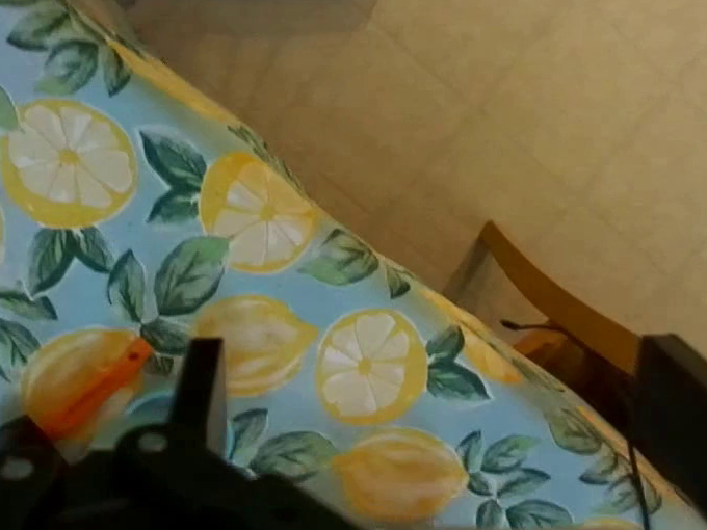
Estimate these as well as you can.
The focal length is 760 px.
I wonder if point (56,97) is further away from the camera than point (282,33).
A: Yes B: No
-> B: No
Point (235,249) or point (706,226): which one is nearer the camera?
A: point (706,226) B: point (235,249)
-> B: point (235,249)
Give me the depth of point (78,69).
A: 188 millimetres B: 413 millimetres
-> B: 413 millimetres
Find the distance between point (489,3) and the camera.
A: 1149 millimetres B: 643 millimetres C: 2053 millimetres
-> A: 1149 millimetres
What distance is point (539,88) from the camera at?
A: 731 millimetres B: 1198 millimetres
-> B: 1198 millimetres
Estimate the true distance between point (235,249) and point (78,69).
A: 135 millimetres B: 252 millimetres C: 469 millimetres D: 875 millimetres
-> A: 135 millimetres
